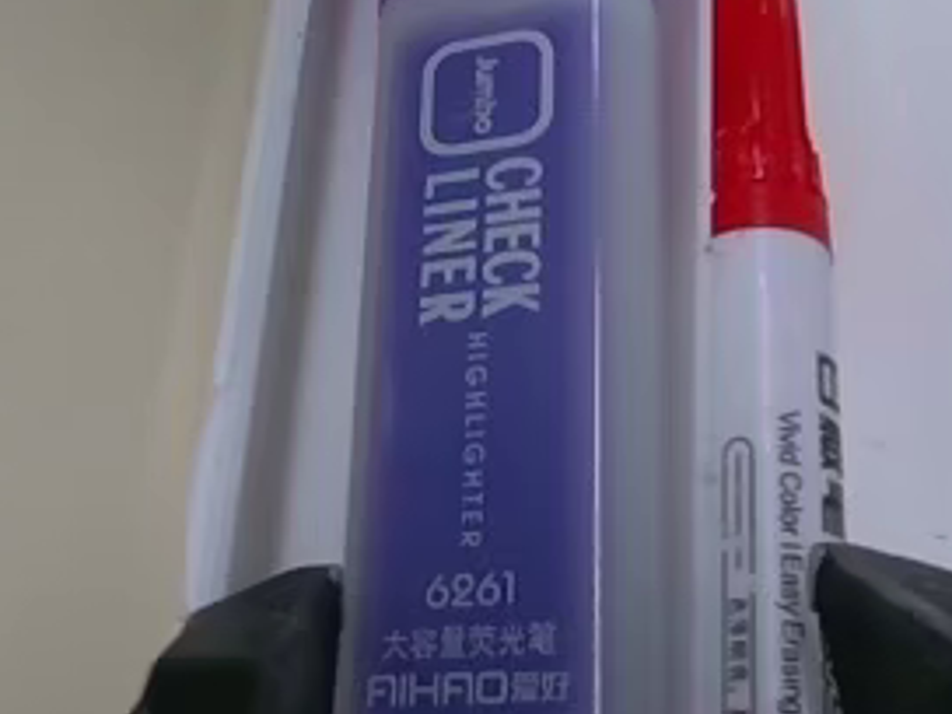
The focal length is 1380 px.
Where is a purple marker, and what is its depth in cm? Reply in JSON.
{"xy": [516, 516], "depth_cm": 10.1}
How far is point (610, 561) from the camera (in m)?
0.10
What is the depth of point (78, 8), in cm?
14.2
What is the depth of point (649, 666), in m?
0.10
